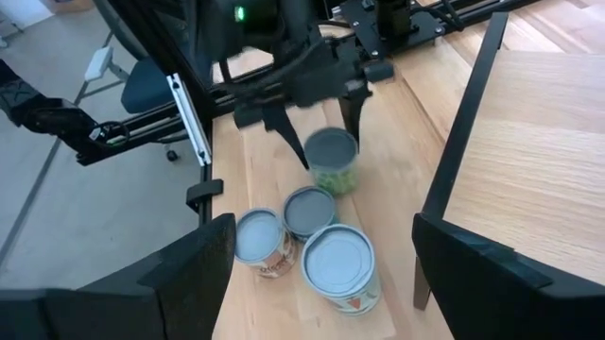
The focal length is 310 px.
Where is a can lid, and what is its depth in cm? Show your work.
Location: (259, 225)
Edge pixels: (258, 209), (258, 261)
Apparent size = 261 - 209 = 52 px
Real size: about 6.0 cm
Depth = focal length * real size / apparent size = 310 * 6.0 / 52 = 35.8 cm
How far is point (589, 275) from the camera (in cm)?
15.9
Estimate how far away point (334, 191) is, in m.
0.385
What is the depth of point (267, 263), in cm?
33.0
